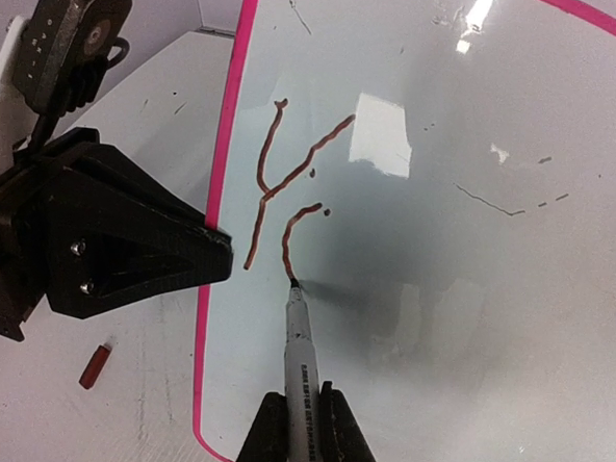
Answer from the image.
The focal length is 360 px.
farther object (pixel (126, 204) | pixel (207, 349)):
pixel (207, 349)
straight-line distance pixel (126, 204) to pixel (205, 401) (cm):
13.6
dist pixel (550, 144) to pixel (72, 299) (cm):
19.8
